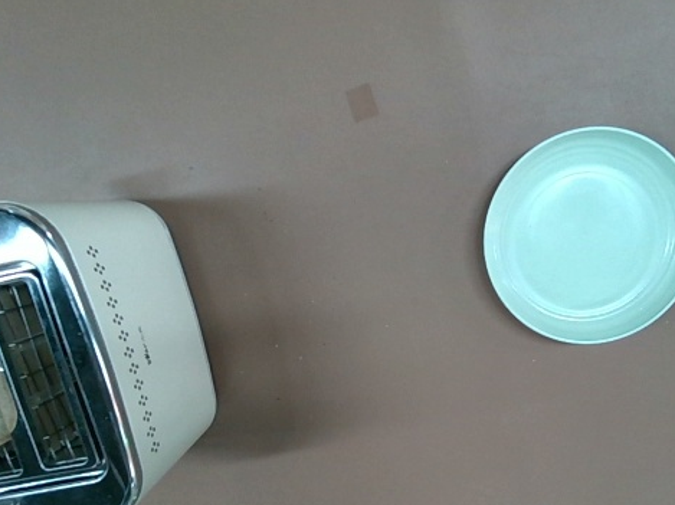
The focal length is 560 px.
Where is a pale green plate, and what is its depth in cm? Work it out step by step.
Location: (593, 217)
Edges: (514, 314), (671, 156)
Apparent span = sqrt((671 - 514)**2 + (314 - 156)**2) = 223 px
Real span ~ 19.9 cm
Depth = focal length * real span / apparent span = 560 * 19.9 / 223 = 50.0 cm
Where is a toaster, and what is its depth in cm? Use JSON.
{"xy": [72, 292], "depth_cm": 38.1}
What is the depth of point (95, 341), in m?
0.391
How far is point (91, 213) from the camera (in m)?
0.434
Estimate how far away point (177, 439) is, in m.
0.479
